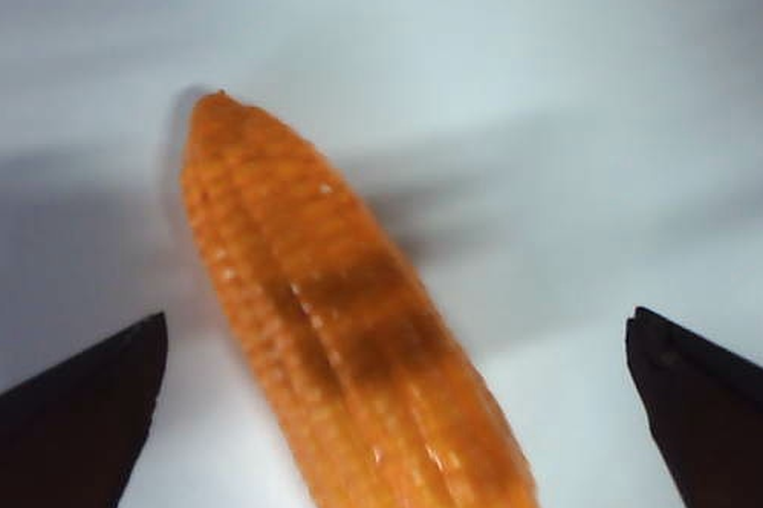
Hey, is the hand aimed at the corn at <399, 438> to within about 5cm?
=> Yep.
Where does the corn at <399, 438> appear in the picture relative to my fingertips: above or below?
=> Below.
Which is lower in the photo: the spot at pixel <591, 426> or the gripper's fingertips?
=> The spot at pixel <591, 426>.
